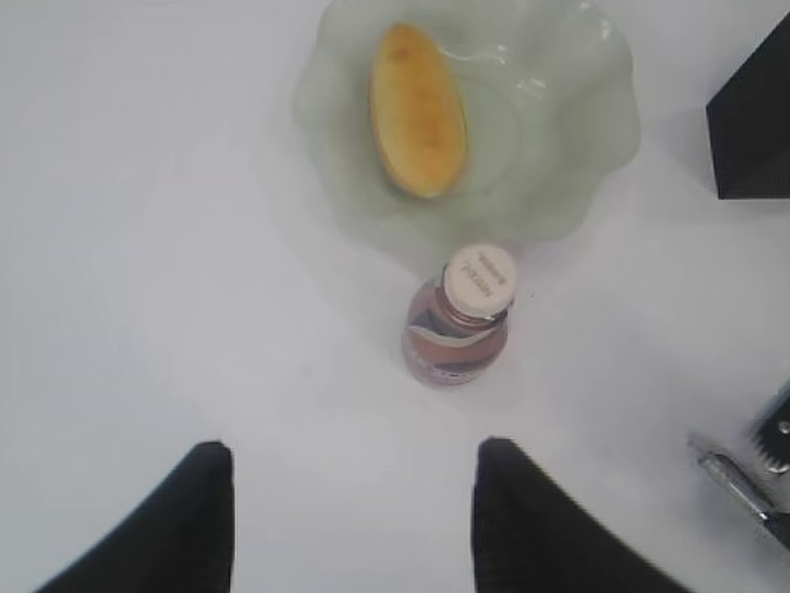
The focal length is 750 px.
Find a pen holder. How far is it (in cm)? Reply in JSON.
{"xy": [773, 108], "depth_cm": 44.3}
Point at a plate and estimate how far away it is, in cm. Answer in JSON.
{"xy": [581, 141], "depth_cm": 49.6}
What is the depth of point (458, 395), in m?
0.483
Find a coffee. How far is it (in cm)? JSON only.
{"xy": [461, 319], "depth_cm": 35.2}
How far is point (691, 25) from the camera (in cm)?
54.7
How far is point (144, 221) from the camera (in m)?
0.521
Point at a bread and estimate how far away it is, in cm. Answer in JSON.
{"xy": [414, 105], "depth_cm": 46.6}
